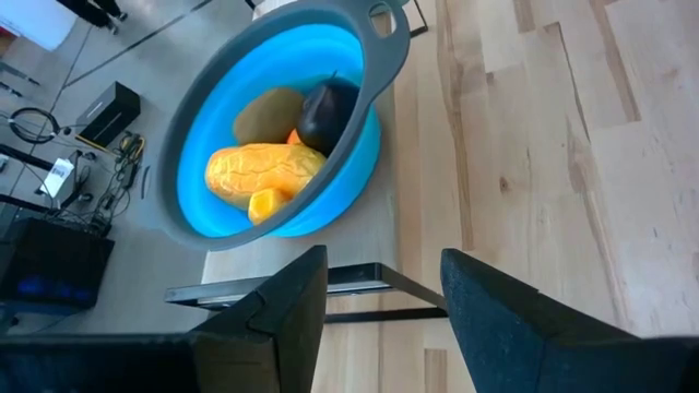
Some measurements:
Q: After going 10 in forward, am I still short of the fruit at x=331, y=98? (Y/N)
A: N
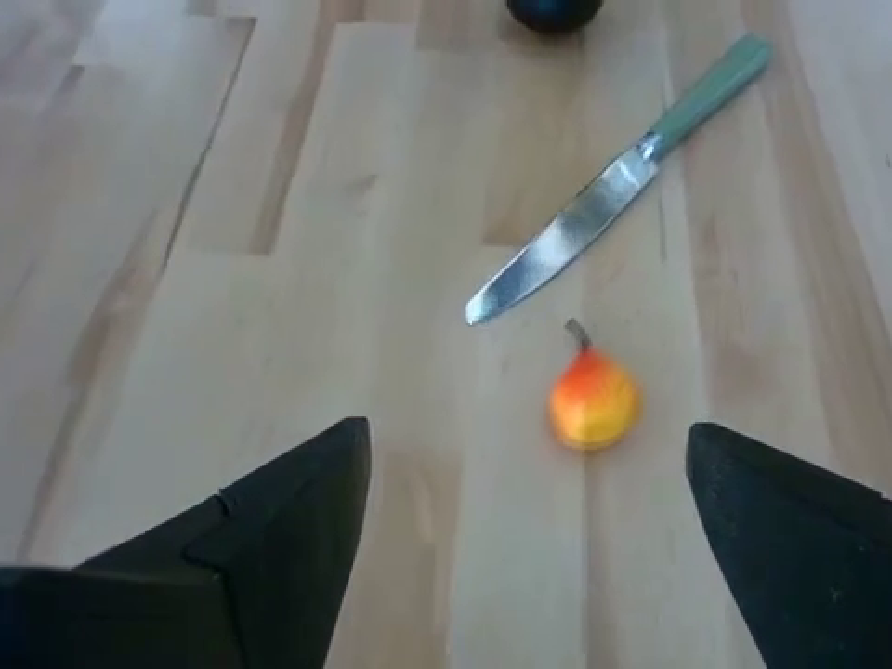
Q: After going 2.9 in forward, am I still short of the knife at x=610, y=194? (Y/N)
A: Y
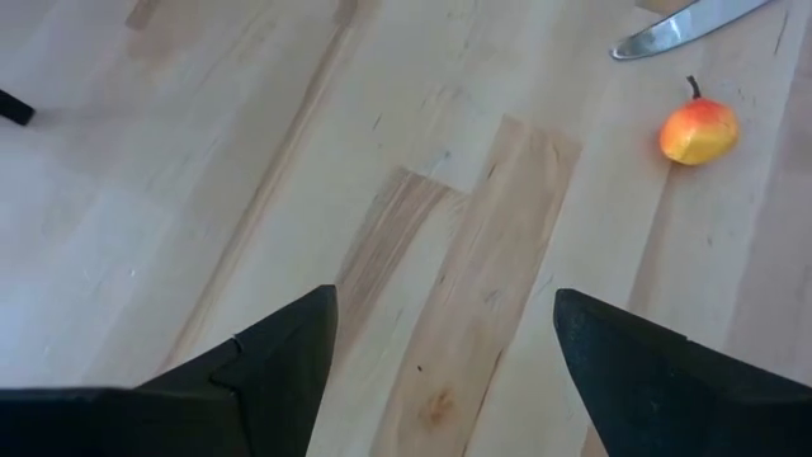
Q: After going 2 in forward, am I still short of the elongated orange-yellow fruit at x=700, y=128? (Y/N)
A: Y
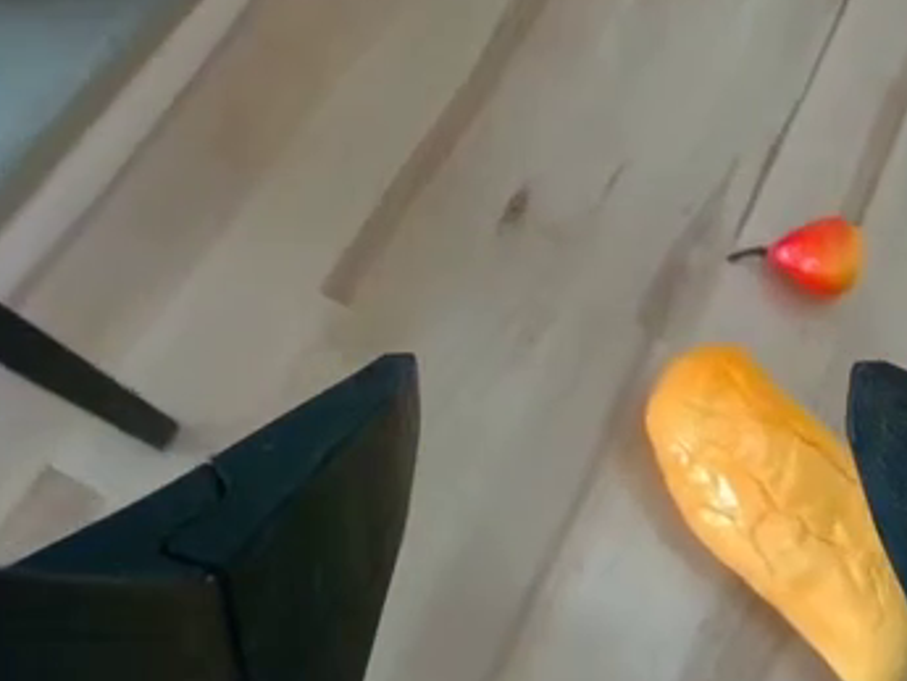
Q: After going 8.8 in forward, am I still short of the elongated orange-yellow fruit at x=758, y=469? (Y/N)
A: N
